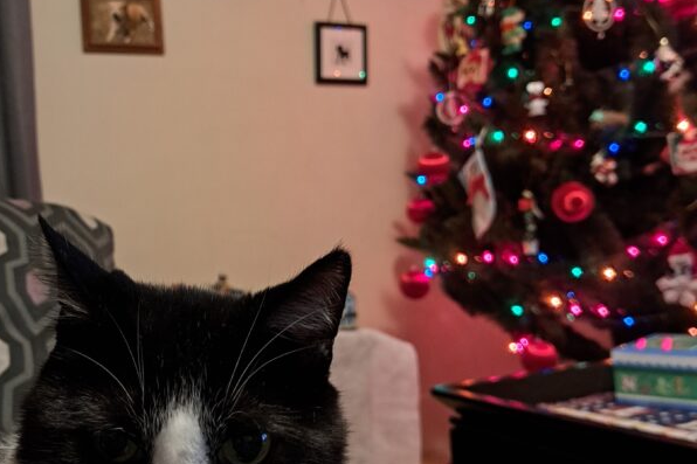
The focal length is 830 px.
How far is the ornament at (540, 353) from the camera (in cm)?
190.0
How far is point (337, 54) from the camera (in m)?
2.355
